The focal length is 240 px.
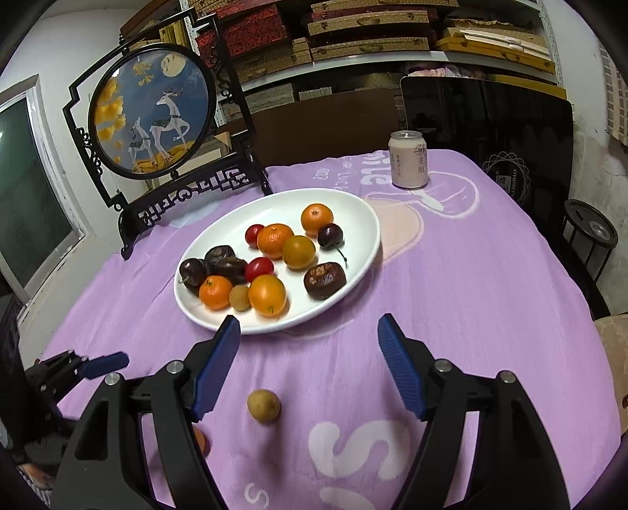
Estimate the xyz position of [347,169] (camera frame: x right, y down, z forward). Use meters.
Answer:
(0.077, -0.185, 0.488)

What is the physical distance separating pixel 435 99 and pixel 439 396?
105.2 cm

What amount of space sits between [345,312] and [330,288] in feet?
0.091

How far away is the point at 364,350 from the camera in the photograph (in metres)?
0.182

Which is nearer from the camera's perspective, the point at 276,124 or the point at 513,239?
the point at 513,239

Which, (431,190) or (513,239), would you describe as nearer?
(513,239)

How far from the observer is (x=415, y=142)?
1.051ft

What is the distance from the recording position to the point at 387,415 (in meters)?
0.134

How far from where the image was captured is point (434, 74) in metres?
0.731

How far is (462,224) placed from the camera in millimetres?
262

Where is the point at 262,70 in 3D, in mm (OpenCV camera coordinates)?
(-228, -864, 865)

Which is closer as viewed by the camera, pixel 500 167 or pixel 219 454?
pixel 219 454

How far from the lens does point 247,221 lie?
0.371 m

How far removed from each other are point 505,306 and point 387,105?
1.007 meters

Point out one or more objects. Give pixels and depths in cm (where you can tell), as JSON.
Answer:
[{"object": "black stand", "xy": [156, 130], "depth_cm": 37.8}, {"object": "loose orange", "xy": [199, 441]}, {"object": "loose tan longan", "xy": [263, 405], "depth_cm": 14.7}, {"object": "white plate", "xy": [353, 204], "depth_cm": 30.8}, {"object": "black chair", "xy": [490, 130], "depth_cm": 71.8}, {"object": "drink can", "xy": [408, 158], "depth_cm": 33.5}]

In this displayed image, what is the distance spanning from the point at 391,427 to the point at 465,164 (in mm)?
473

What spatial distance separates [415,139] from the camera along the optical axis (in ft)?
1.050

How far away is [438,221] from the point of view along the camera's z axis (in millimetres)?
279
